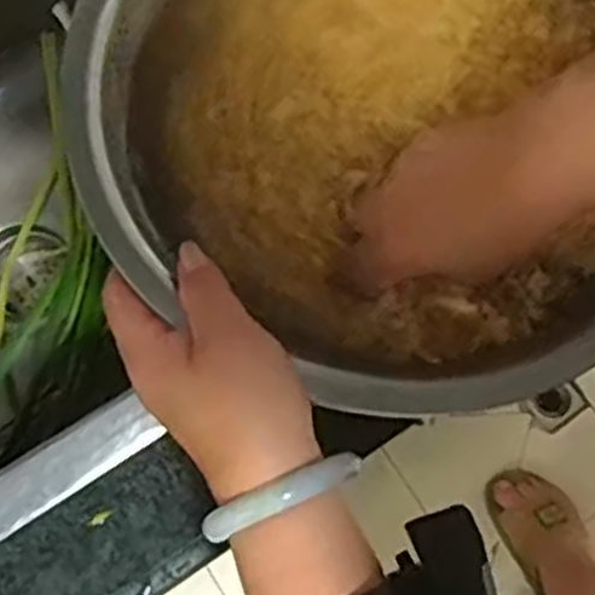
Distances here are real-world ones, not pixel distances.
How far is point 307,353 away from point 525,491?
2.957ft

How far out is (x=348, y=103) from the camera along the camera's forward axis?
471mm

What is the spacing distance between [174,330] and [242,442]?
2.32 inches

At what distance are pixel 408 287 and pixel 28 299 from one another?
432mm

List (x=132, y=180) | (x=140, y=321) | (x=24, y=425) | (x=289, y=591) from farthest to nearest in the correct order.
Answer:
(x=24, y=425)
(x=132, y=180)
(x=140, y=321)
(x=289, y=591)

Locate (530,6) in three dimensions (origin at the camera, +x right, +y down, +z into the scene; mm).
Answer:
(131, -164, 481)

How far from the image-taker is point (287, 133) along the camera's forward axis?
1.529ft

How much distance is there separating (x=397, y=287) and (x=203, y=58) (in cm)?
16.7

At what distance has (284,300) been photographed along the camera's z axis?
0.442 metres

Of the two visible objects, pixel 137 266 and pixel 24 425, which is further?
pixel 24 425

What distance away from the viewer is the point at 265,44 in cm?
47.8

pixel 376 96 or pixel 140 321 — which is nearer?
pixel 140 321

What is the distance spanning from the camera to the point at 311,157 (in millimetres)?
461

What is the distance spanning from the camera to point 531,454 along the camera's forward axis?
4.260 ft

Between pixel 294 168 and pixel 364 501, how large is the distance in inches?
33.33

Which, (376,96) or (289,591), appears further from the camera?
(376,96)

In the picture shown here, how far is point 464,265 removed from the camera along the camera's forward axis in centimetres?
41.2

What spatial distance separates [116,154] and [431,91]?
173mm

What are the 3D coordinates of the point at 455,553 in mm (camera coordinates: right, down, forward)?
(66, 107, 369)

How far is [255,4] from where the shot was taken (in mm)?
486

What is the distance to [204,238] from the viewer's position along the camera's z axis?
45.0 centimetres

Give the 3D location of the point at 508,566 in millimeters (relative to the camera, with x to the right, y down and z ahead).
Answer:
(303, 385, 1262)

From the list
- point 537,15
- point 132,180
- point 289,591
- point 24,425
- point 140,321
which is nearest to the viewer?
point 289,591
